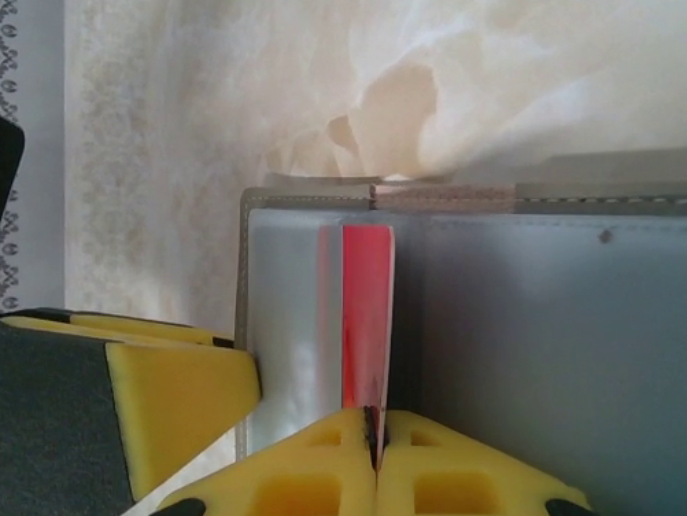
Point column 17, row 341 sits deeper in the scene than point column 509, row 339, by 0.03 m.
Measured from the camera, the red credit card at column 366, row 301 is 0.10 m away.
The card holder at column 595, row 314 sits 0.07 m from the camera.
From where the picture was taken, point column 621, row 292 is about 0.07 m away.
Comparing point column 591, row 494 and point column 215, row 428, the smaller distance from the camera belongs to point column 591, row 494.
